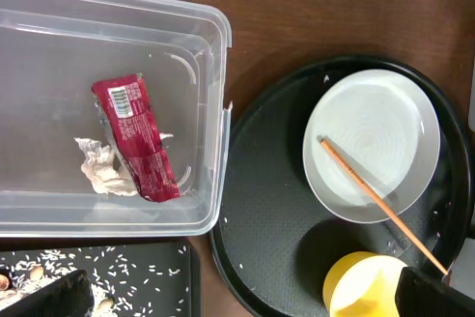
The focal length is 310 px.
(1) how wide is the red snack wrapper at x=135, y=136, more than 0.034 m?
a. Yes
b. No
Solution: a
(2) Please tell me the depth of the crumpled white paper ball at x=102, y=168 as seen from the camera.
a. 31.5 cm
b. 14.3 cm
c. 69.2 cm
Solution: a
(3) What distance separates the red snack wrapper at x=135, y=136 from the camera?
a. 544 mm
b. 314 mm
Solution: b
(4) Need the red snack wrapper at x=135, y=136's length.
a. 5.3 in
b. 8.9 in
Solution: a
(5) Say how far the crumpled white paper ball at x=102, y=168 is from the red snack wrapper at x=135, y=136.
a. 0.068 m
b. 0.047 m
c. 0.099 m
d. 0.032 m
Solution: b
